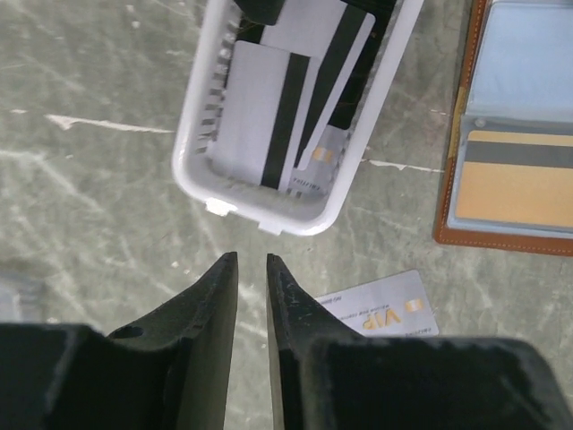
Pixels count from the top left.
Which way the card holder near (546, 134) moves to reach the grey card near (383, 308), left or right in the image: left.
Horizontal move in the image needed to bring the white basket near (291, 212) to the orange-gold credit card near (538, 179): right.
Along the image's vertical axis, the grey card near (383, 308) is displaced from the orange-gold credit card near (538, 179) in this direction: down.
